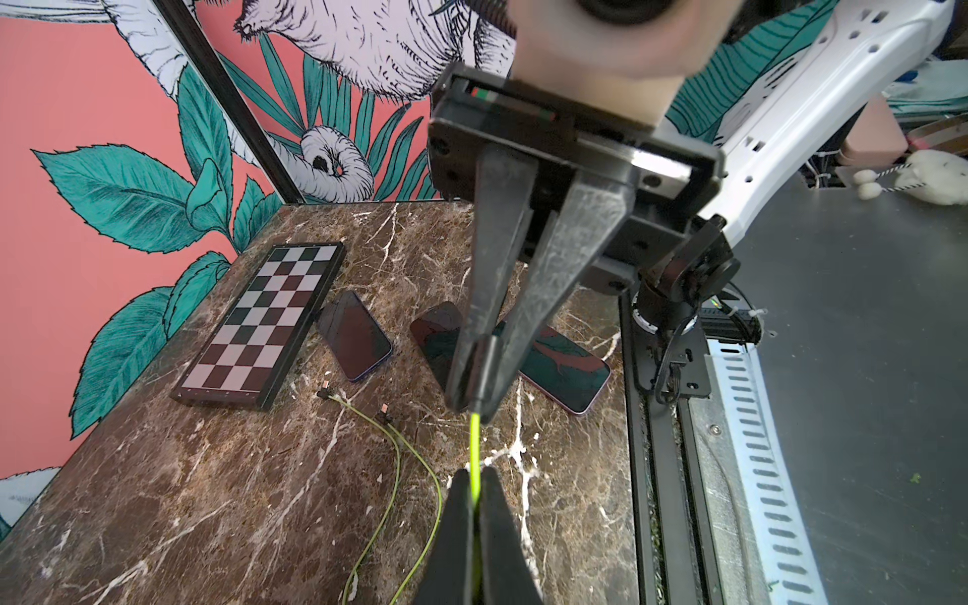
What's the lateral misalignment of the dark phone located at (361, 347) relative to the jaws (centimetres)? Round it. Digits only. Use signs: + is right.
-16

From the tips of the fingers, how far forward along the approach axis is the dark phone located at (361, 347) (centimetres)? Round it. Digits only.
33

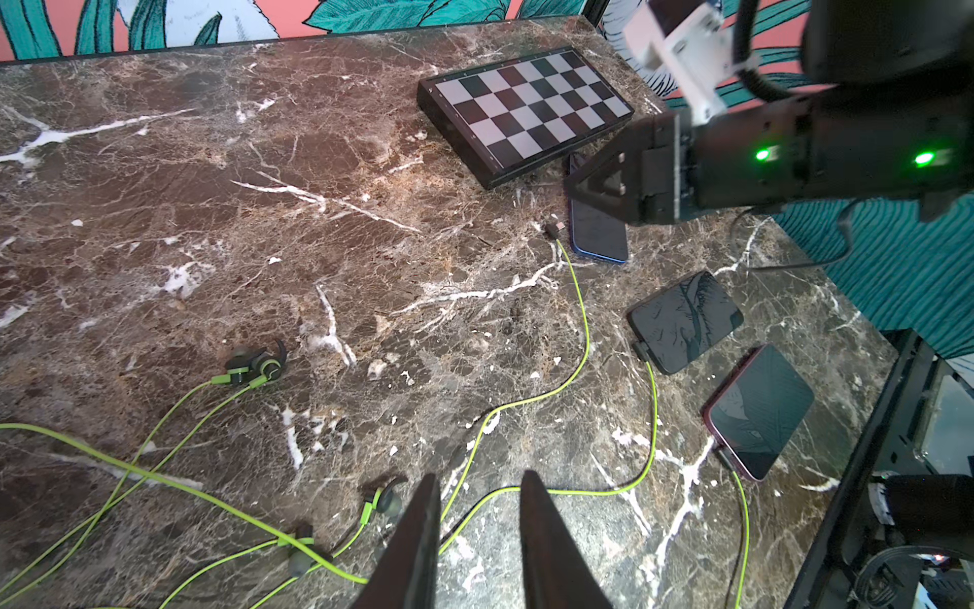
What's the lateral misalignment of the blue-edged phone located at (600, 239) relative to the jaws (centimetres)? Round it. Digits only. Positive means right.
14

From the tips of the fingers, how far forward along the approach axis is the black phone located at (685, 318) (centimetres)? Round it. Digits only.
26

